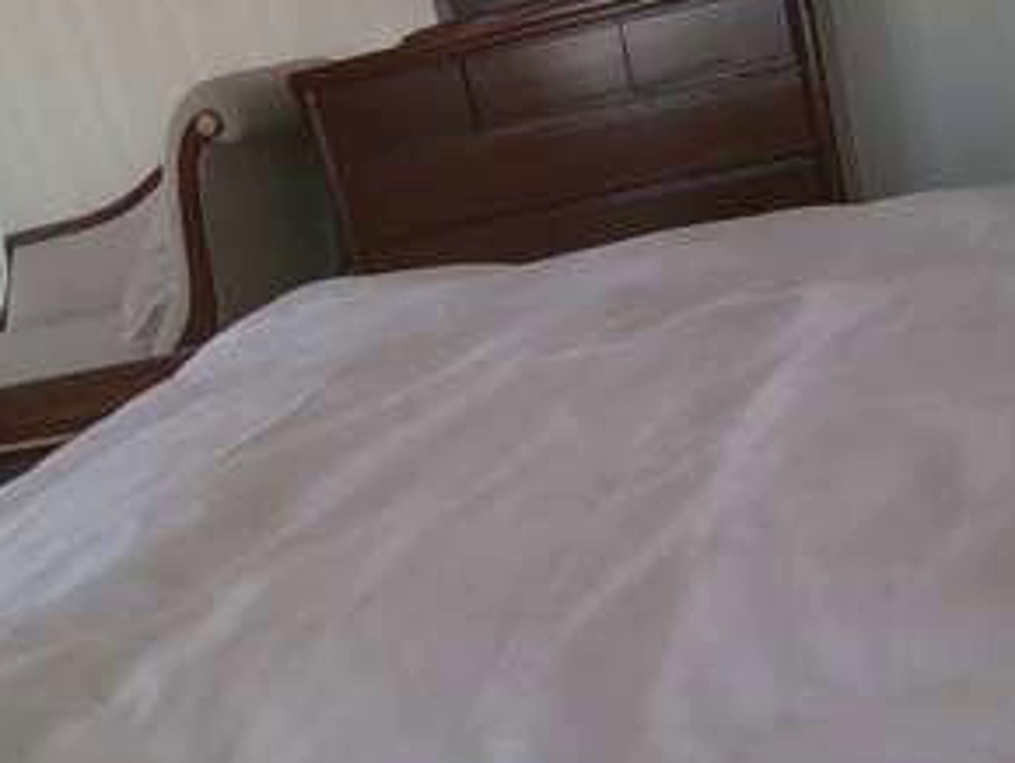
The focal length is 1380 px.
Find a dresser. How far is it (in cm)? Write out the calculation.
Pixel: (666, 99)
Opposite edges: (326, 167), (824, 69)
Apparent size = sqrt((824 - 326)^2 + (167 - 69)^2) = 508 px
Real size: about 113.3 cm
Distance from the camera = focal length * real size / apparent size = 1380 * 113.3 / 508 = 307.8 cm
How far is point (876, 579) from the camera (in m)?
0.58
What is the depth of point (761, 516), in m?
0.66
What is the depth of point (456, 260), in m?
3.14
